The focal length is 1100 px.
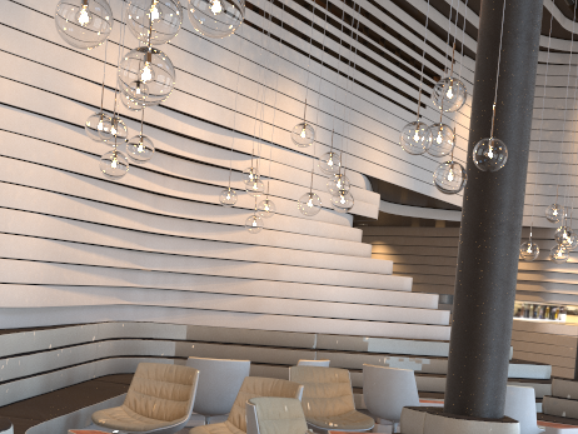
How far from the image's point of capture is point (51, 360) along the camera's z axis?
885 cm

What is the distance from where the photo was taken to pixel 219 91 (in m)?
10.7

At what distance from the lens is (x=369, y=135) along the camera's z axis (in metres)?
14.3

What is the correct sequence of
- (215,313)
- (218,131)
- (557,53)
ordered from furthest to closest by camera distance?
(557,53), (215,313), (218,131)

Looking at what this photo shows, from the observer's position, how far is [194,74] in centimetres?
1023

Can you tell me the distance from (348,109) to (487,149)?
815 centimetres

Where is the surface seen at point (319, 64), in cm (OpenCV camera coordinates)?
(34, -170, 1273)

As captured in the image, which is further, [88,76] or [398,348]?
[398,348]

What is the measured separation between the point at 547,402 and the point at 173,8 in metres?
8.38

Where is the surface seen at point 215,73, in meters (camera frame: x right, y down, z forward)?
(-0.69, -1.34, 10.58)

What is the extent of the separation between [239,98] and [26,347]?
384cm

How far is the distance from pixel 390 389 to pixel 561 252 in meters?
1.90

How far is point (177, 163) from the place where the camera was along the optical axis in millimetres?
10466

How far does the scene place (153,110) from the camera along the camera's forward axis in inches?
382

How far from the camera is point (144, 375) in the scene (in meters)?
8.03

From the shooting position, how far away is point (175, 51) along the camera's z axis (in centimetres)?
992

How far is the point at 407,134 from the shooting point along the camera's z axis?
5.62m

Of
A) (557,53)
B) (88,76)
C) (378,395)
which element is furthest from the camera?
(557,53)

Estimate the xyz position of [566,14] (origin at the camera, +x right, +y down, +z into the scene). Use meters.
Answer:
(4.31, -3.12, 17.77)

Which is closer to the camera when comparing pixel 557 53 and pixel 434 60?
pixel 434 60

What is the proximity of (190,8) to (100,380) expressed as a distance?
24.3 feet

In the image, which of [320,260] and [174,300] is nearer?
[174,300]

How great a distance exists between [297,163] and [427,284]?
9.73m
